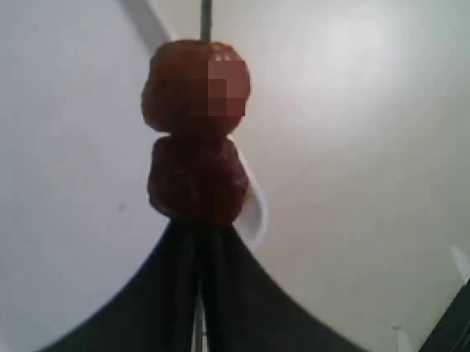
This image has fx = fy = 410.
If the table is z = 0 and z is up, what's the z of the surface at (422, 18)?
0.0 cm
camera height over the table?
23.5 cm
